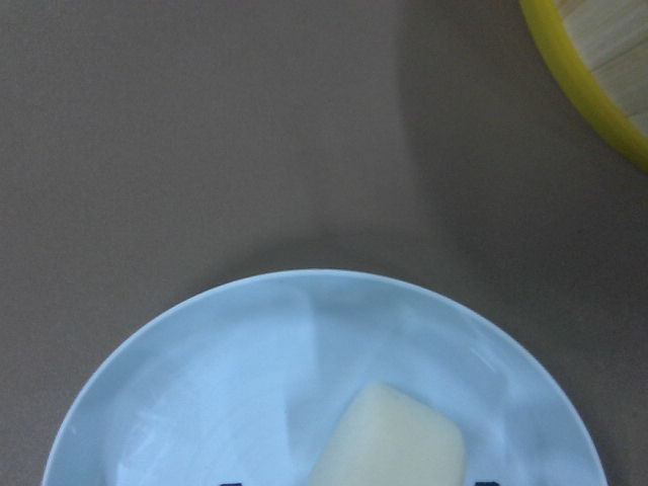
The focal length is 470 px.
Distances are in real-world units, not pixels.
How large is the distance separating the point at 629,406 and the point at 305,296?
120 millimetres

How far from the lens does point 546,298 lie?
6.39 inches

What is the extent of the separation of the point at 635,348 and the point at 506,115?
9.2 cm

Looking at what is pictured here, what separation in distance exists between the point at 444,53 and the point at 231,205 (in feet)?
0.293

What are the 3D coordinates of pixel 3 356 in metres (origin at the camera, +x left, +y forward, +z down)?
(0.118, 0.172, 0.041)

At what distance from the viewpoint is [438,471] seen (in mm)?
134

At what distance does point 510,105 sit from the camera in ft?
0.521

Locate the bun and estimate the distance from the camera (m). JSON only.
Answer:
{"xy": [390, 441], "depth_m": 0.139}

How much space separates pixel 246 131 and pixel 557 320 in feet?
0.413

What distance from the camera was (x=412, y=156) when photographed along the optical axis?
16.1 cm

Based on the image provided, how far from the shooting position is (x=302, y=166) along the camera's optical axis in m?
0.163

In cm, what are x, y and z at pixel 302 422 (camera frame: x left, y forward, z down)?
(0.8, 16.5, 6.2)

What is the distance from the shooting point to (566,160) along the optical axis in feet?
0.522

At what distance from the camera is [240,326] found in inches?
6.28

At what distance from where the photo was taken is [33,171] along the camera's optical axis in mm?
167
